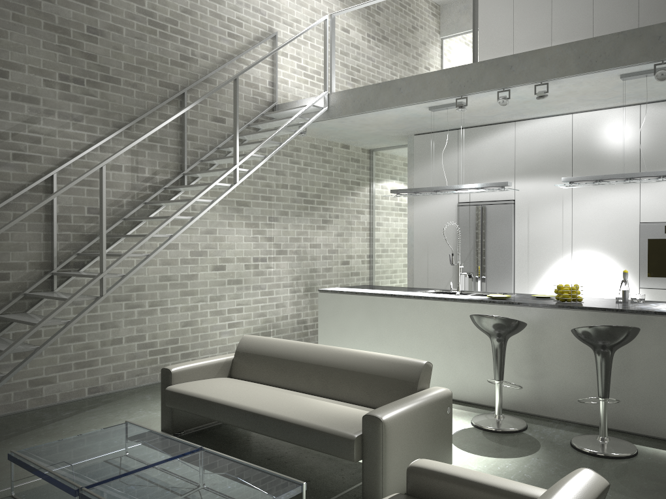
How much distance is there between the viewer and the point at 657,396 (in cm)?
441

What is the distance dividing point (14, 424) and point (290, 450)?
238cm

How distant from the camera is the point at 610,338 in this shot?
4028 mm

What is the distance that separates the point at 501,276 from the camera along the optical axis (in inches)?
280

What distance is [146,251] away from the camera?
6090mm

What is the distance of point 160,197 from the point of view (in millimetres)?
6213

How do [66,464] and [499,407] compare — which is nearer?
[66,464]

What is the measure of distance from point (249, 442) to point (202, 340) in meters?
2.51

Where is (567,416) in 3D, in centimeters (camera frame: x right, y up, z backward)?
(196, -139, -483)

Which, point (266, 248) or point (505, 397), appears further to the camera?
point (266, 248)

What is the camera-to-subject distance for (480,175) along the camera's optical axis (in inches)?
289

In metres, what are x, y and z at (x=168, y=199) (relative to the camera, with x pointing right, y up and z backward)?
(-1.78, 0.54, -6.26)

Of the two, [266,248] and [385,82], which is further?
[266,248]

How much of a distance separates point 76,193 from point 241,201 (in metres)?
2.09

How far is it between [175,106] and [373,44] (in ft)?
13.6

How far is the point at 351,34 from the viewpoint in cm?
881

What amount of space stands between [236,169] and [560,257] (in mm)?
3822

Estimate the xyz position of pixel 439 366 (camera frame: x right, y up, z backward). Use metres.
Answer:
(1.03, -1.13, -5.58)

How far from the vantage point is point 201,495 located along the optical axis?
2.83m

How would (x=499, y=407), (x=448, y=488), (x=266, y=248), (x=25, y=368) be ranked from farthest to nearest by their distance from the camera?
(x=266, y=248), (x=25, y=368), (x=499, y=407), (x=448, y=488)

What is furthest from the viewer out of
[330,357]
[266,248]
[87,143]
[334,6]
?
[334,6]

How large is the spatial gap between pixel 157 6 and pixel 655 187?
5612 millimetres

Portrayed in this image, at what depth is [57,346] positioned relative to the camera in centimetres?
537
